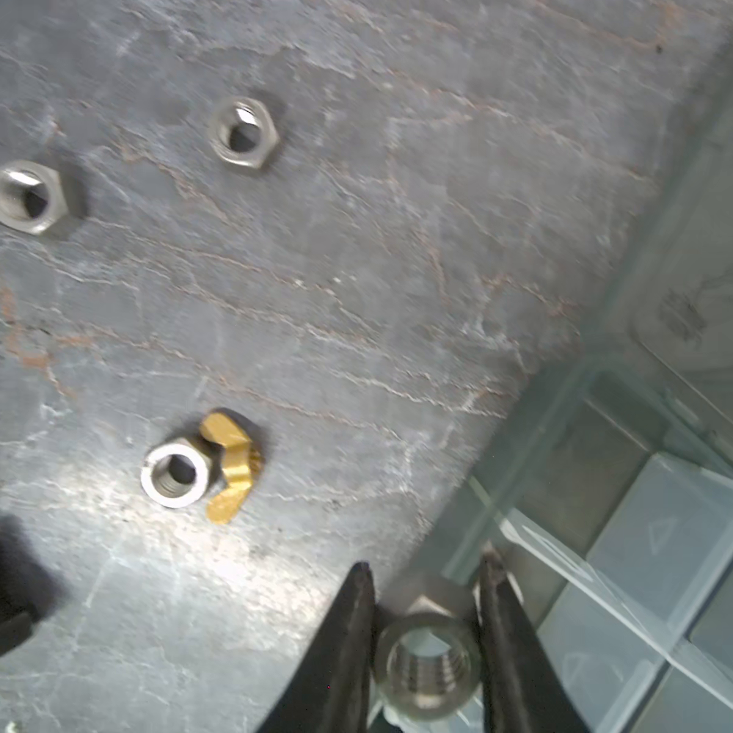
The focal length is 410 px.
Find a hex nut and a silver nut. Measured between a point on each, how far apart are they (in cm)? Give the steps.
Hex nut: pixel (32, 196), depth ≈ 15.5 cm
Silver nut: pixel (244, 135), depth ≈ 16.6 cm
Offset across the image ≈ 8.0 cm
Depth offset = 16.6 - 15.5 = 1.1 cm
Distance = √(offset across the image² + depth offset²) = √(8.0² + 1.1²) = 8.1 cm
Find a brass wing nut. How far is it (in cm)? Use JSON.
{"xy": [223, 431], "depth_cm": 16.8}
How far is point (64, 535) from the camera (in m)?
0.165
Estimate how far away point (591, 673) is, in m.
0.162
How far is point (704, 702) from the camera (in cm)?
19.1
